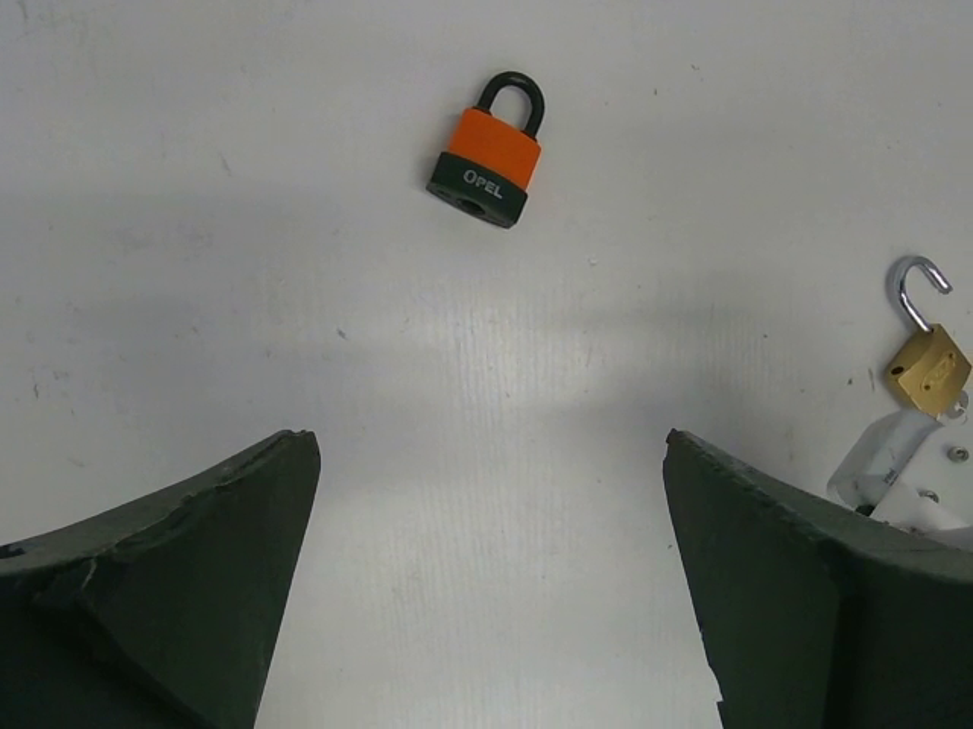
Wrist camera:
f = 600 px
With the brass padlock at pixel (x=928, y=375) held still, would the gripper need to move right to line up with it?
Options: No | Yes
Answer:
Yes
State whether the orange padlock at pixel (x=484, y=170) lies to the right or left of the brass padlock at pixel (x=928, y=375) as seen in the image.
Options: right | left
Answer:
left
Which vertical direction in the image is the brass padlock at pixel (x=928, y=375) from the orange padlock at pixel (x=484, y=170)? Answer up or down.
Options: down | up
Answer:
down
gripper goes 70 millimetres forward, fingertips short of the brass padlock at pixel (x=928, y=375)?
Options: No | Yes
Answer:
Yes
